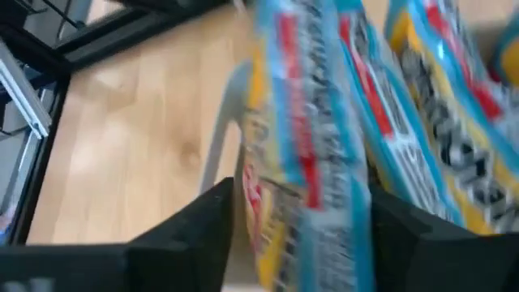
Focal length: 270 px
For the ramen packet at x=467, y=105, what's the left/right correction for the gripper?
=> Just about 0.065m to the right.
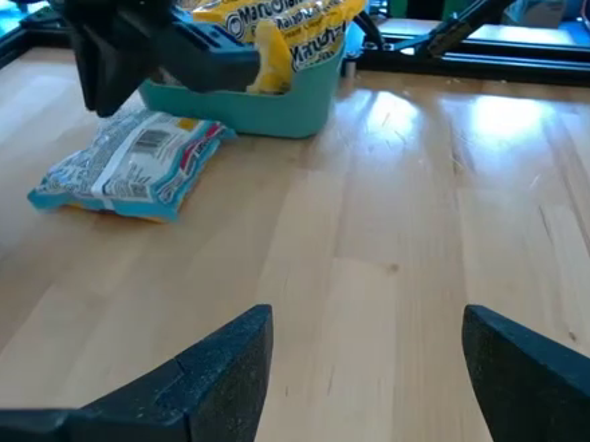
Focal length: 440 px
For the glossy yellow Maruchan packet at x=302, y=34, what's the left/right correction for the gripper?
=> Just about 0.031m to the left.
